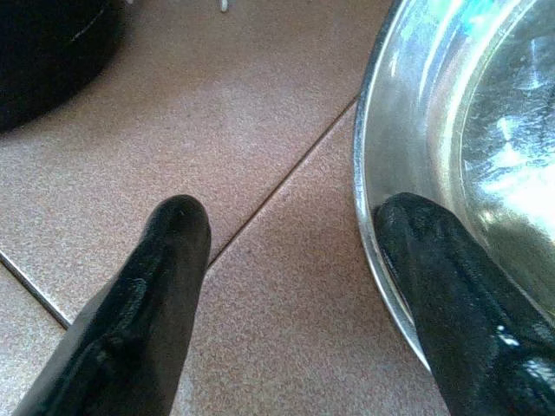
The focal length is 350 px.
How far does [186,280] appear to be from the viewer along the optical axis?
81 mm

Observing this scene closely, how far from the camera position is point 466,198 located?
11.1 cm

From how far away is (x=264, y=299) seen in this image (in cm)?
10.8

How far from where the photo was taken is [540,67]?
0.350ft

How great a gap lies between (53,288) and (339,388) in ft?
0.312

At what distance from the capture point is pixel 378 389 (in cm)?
9.2

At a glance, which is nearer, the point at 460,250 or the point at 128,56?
the point at 460,250

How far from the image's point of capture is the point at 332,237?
0.114 metres

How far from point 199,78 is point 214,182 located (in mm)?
58

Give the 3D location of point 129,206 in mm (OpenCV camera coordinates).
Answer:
(-55, -1, 127)

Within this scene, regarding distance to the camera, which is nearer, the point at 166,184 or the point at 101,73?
the point at 166,184

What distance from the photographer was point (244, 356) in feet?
0.327

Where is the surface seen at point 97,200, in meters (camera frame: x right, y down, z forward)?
(-0.068, -0.004, 0.129)

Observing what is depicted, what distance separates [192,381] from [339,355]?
42 mm

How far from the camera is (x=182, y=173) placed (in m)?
0.132

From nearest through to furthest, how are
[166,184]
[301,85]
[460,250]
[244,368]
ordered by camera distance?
[460,250], [244,368], [166,184], [301,85]

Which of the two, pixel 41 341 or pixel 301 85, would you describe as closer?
pixel 41 341

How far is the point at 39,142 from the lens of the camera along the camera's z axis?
0.147 m

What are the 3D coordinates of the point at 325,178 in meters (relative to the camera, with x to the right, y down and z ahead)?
(0.017, -0.012, 0.126)

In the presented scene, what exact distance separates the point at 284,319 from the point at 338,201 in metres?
0.043

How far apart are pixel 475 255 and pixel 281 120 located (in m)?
0.094

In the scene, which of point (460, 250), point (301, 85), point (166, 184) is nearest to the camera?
point (460, 250)

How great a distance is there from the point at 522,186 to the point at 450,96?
0.120 ft
